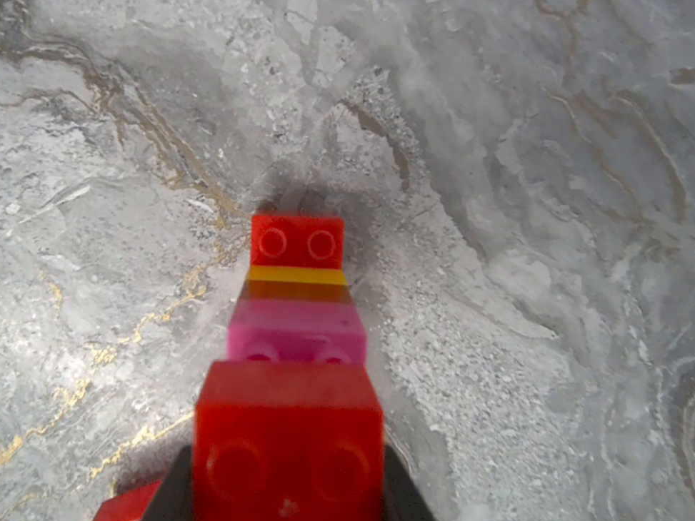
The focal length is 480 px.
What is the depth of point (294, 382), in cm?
8.9
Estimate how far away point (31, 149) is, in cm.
18.1
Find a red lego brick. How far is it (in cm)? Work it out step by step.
Location: (290, 420)
Edge pixels: (194, 494), (380, 500)
Span in the image = sqrt((380 - 194)^2 + (500 - 494)^2) = 186 px
Real span ≈ 3.1 cm
Distance = focal length * real span / span in the image = 480 * 3.1 / 186 = 8.0 cm
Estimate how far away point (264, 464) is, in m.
0.079
